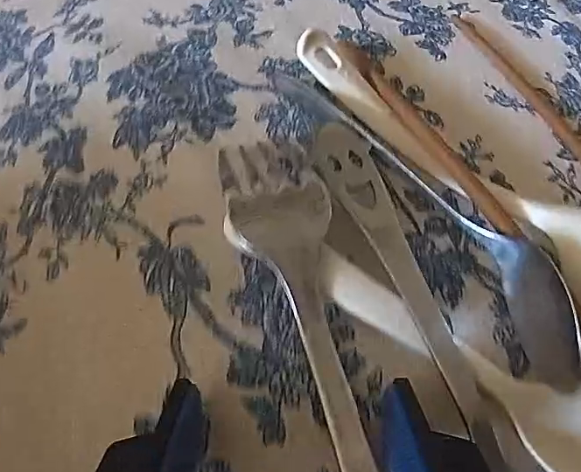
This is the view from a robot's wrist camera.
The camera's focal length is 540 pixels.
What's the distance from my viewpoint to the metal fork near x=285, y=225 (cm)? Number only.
14.6
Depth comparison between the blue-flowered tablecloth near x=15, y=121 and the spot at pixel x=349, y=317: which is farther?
blue-flowered tablecloth near x=15, y=121
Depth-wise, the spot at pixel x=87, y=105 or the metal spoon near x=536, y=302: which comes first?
metal spoon near x=536, y=302
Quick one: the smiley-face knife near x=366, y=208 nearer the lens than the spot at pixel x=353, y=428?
No.
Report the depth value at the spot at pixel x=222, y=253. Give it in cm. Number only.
15.4
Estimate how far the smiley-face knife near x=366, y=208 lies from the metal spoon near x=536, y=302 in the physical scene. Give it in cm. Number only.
5.4
